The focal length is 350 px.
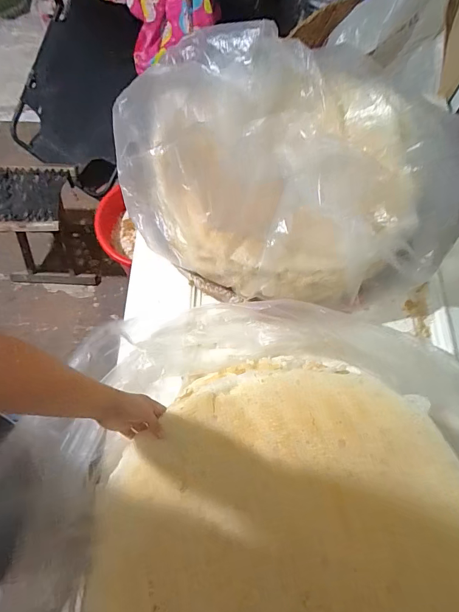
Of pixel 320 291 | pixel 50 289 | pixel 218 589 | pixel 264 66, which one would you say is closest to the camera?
pixel 218 589

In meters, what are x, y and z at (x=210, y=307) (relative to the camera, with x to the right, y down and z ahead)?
(-0.039, 0.007, 0.689)

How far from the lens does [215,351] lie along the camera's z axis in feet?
2.209

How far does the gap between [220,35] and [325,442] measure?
804 mm

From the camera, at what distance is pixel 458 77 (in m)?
1.007

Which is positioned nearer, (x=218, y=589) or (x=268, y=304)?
(x=218, y=589)

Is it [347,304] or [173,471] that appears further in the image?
[347,304]

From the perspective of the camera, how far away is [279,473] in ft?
1.660

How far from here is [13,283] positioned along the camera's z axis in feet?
4.111

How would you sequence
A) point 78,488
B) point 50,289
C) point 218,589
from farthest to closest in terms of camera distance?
1. point 50,289
2. point 78,488
3. point 218,589

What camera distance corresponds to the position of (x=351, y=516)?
1.556 feet

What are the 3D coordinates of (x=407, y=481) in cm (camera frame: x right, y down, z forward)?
(24.4, 24.4, 47.4)

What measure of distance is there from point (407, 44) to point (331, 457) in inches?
43.60

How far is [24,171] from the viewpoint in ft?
3.584

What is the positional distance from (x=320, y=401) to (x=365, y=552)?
20.7 centimetres

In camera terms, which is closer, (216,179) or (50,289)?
(216,179)

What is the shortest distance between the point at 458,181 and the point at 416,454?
1.629 feet

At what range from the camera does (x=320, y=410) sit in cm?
52.1

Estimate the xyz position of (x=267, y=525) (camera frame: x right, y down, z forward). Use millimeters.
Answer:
(53, 315, 483)

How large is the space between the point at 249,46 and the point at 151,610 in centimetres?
98.3

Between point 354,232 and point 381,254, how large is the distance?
6.9 cm

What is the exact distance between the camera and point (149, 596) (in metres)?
0.451

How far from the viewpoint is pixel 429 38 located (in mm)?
1003
